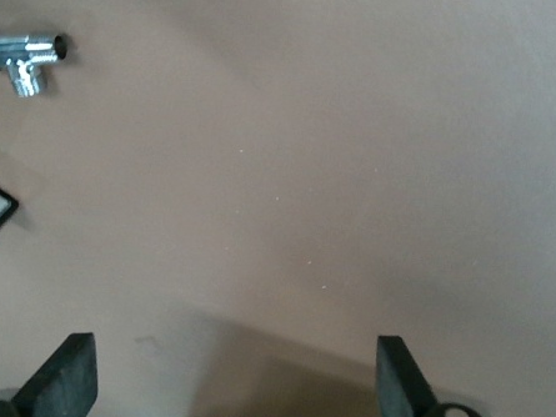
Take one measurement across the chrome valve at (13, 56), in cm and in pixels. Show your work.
Actual span ≈ 3.1 cm
Opposite edges: (13, 85), (14, 34)
Span in pixels = √((14 − 13)² + (85 − 34)²) = 51 px
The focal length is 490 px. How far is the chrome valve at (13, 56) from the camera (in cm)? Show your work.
Depth = focal length × actual span / span in pixels = 490 × 3.1 / 51 = 29.8 cm
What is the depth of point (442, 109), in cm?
28.7
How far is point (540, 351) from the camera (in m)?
0.38
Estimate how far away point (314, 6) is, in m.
0.27
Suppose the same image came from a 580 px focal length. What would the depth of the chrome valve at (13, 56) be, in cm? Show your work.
Depth = focal length × actual span / span in pixels = 580 × 3.1 / 51 = 35.3 cm
